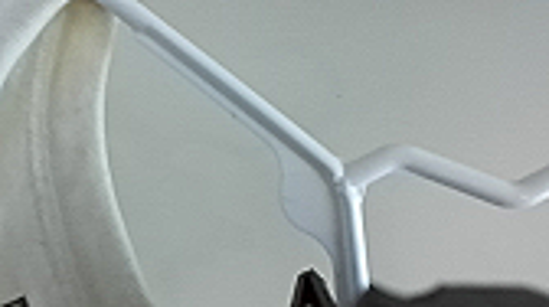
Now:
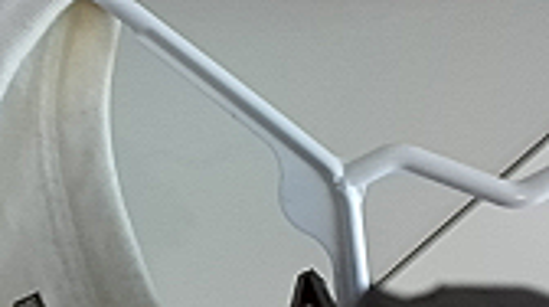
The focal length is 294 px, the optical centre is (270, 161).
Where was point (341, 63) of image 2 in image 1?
out of view
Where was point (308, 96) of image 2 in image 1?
[255, 13]
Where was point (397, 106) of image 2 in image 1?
[371, 27]
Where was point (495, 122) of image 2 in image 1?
[495, 50]
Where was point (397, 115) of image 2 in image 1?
[370, 40]
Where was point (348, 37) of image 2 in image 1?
out of view
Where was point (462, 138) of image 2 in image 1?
[453, 71]
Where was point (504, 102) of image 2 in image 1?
[509, 24]
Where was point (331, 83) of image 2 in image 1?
out of view
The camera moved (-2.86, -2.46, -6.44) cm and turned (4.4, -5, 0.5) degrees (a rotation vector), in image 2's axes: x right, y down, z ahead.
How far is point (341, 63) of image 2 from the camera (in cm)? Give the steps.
Match in image 1: out of view, so can't triangulate
Estimated depth ≈ 26.7 cm
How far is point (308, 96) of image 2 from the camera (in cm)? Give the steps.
Match in image 1: (255, 13)
Lens distortion: small
Without the rotation = (255, 13) rotated by (-4.4, 5, -0.5) degrees = (280, 40)
Shift in y = 40 − 96 = -56 px
Pixels from centre = 40 − 161 = -121 px
Depth = (focal length × move down − pixels from centre × move ahead) ÷ shift = (294 × (-2.46) − (-121) × (-6.44)) ÷ (-56) = (-723.24 − 779.24) ÷ (-56) = -1502.48 ÷ (-56) = 26.8 cm
